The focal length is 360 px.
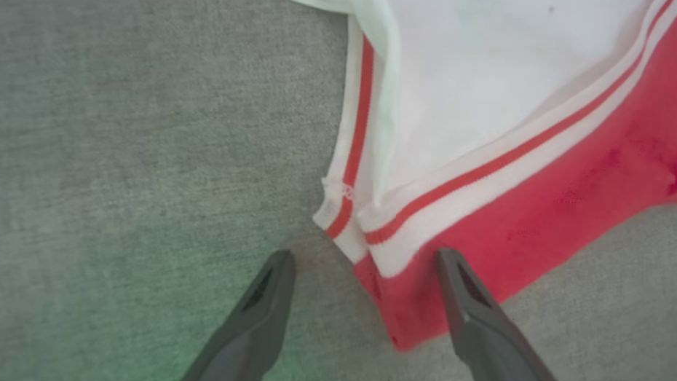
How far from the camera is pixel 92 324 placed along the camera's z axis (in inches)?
3.57

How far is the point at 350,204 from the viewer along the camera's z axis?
3.89 inches

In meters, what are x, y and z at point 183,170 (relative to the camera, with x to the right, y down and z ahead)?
(-0.041, -0.005, 0.097)

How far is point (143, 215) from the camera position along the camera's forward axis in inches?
3.73

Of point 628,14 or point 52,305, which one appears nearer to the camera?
point 52,305

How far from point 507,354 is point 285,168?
70 mm

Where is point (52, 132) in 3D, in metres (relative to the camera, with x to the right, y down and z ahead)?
(-0.073, -0.015, 0.095)

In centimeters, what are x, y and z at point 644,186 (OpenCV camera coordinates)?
(10.4, -0.1, 11.0)

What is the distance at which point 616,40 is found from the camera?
11.5 cm

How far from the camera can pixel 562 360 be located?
0.107 m

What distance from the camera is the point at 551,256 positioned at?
0.105 meters

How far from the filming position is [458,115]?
10.2cm

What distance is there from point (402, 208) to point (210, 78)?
2.53 inches

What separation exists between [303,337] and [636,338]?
11.6cm

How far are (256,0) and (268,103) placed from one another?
0.032 metres

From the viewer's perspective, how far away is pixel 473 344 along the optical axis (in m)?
0.070

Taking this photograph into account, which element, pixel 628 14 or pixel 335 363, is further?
pixel 628 14

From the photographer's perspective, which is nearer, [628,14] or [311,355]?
[311,355]

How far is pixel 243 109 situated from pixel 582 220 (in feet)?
0.361

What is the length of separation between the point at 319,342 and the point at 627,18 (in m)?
0.152

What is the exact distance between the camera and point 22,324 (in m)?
0.089
